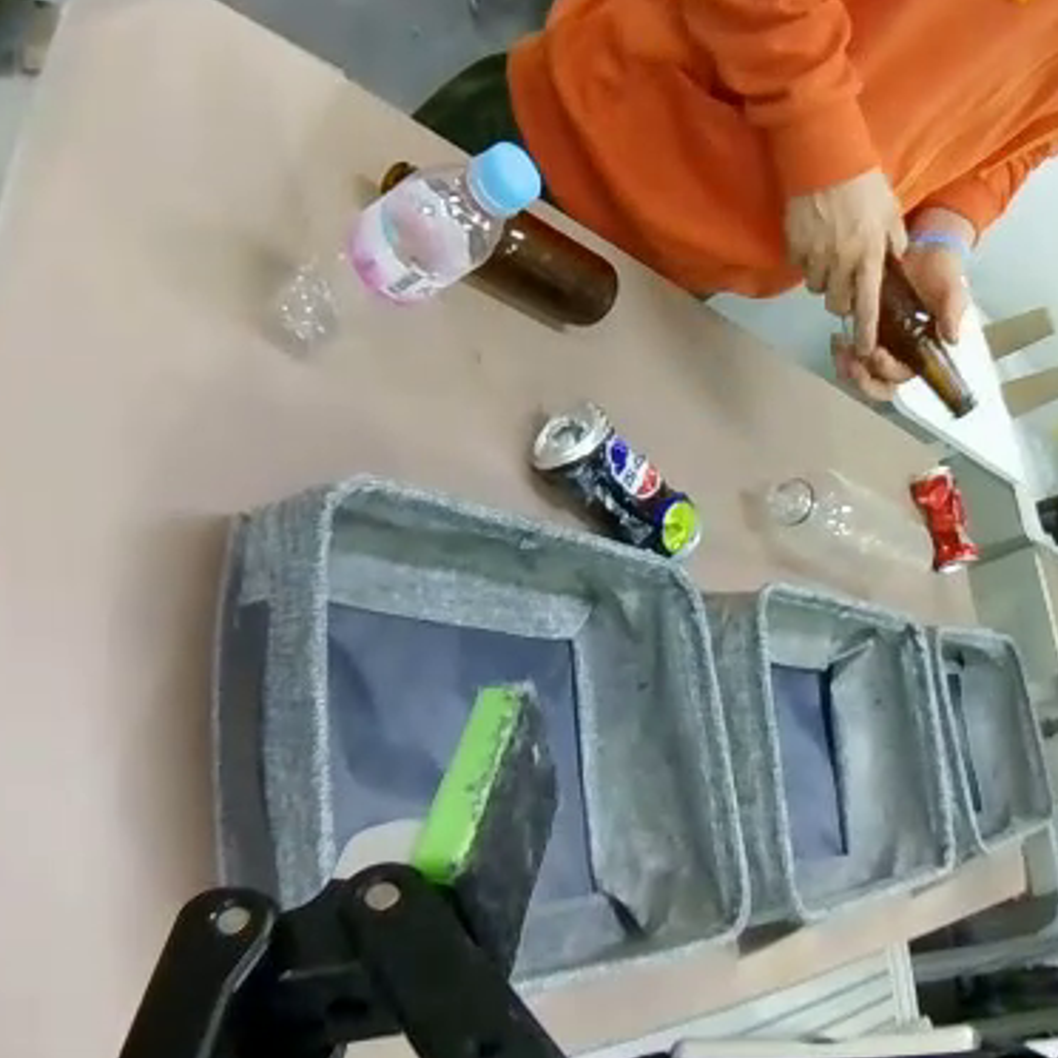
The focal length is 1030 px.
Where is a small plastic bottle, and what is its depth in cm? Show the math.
Location: (430, 228)
Edge pixels: (378, 200), (439, 292)
Apparent size = sqrt((439 - 378)^2 + (292 - 200)^2) = 110 px
Physical size ≈ 5.5 cm
Distance = focal length * physical size / apparent size = 1030 * 5.5 / 110 = 51.5 cm
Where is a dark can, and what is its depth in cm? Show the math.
Location: (590, 459)
Edge pixels: (549, 420), (684, 554)
Apparent size = sqrt((684 - 549)^2 + (554 - 420)^2) = 190 px
Physical size ≈ 12.8 cm
Distance = focal length * physical size / apparent size = 1030 * 12.8 / 190 = 69.4 cm
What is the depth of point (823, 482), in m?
1.03
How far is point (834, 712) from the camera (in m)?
0.86
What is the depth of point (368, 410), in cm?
56.8
